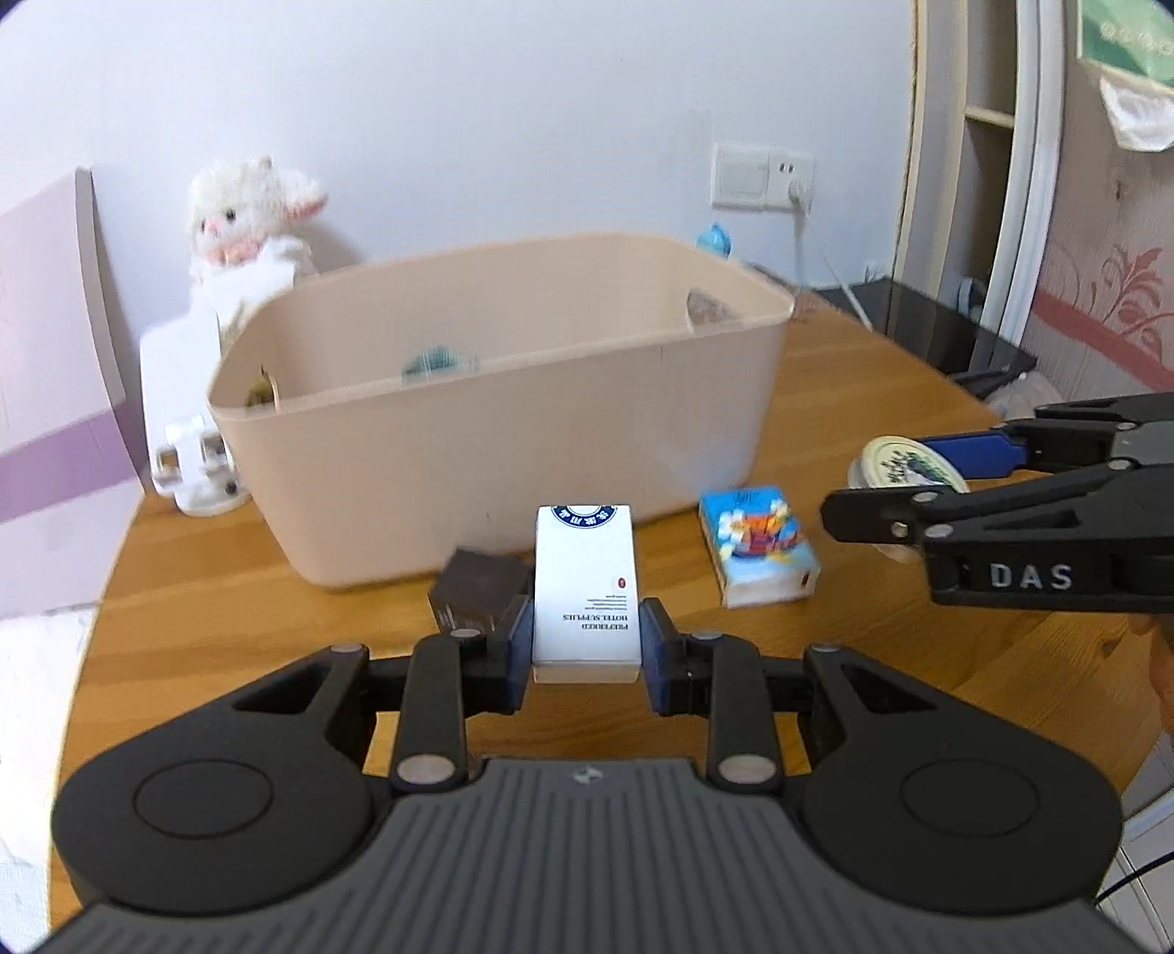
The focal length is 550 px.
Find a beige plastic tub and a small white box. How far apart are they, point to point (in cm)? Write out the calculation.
Beige plastic tub: pixel (596, 395), depth ≈ 22.6 cm
Small white box: pixel (585, 561), depth ≈ 15.8 cm
Gap across the image ≈ 5.9 cm
Depth gap = 22.6 - 15.8 = 6.8 cm
Distance = sqrt(gap across the image^2 + depth gap^2) = sqrt(5.9^2 + 6.8^2) = 9.0 cm
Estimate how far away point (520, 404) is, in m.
0.22
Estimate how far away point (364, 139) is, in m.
0.49
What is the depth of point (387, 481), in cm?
22.1
